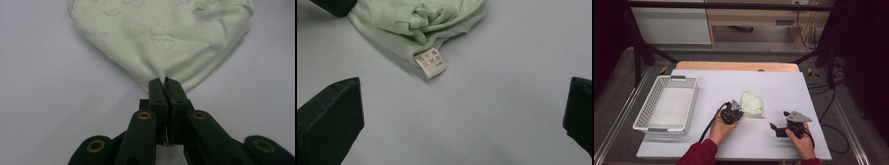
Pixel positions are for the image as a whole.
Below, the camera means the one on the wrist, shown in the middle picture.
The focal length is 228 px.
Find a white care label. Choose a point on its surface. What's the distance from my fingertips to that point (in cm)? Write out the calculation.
Where the fingertips would meet: at (460, 83), depth ≈ 11.2 cm
White care label: at (431, 62), depth ≈ 16.9 cm
Ahead = object depth − fingertip depth = 16.9 − 11.2 = 5.7 cm
Right of the fingertips ≈ -1.7 cm
Down from the fingertips ≈ -1.3 cm
Total distance = √(ahead² + right² + down²) = √(5.7² + (-1.7)² + (-1.3)²) = 6.1 cm
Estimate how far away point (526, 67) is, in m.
0.175
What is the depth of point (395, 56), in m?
0.181
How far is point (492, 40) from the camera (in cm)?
19.6
